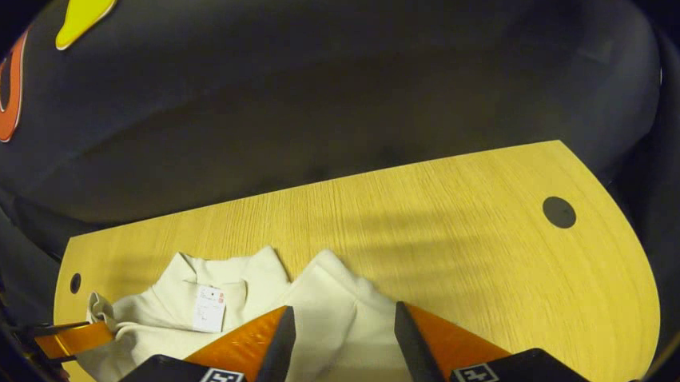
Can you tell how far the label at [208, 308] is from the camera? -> Along the camera's viewing axis, the label at [208, 308] is 24.1 cm out.
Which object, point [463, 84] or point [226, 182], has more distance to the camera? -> Of point [463, 84] and point [226, 182], the more distant from the viewpoint is point [226, 182].
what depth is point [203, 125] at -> In camera coordinates, point [203, 125] has a depth of 27.9 cm.
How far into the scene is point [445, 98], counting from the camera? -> The distance between the lens and point [445, 98] is 29.0 cm.
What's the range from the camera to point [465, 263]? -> The range from the camera to point [465, 263] is 24.7 cm.
